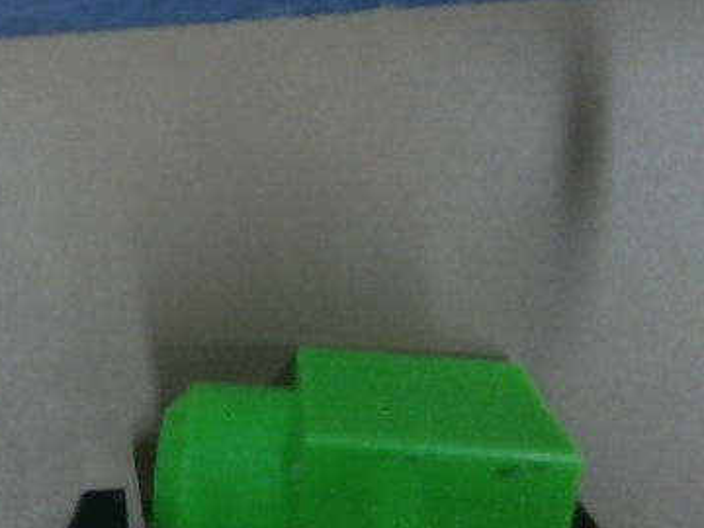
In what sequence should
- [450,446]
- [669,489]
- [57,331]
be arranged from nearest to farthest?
[450,446] → [57,331] → [669,489]

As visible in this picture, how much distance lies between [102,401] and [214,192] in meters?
0.041

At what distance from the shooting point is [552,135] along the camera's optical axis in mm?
148

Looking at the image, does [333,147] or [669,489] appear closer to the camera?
[333,147]

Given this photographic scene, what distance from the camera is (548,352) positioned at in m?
0.160

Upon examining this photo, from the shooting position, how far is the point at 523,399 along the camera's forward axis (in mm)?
142

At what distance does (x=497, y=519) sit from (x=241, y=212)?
5.9 centimetres

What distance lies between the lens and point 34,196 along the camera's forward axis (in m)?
0.140

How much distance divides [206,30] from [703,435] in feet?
0.363

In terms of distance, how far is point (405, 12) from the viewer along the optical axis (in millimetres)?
138

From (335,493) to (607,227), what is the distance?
0.064m

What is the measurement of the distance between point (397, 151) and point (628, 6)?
0.041m

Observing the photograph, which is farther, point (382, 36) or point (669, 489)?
point (669, 489)

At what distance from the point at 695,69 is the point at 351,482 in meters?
0.083

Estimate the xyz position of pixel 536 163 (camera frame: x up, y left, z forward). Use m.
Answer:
(0.016, -0.029, 0.149)

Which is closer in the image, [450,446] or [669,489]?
[450,446]

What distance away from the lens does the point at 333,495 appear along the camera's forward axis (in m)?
0.125

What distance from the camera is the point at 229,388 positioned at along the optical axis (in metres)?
0.140

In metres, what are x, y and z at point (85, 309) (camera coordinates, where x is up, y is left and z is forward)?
(-0.008, 0.044, 0.147)

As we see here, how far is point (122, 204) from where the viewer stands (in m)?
0.142

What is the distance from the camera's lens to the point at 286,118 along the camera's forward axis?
0.141m

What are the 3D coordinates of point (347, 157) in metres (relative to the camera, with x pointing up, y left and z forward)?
(0.017, 0.001, 0.144)

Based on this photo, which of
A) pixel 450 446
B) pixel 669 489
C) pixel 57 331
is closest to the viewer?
pixel 450 446
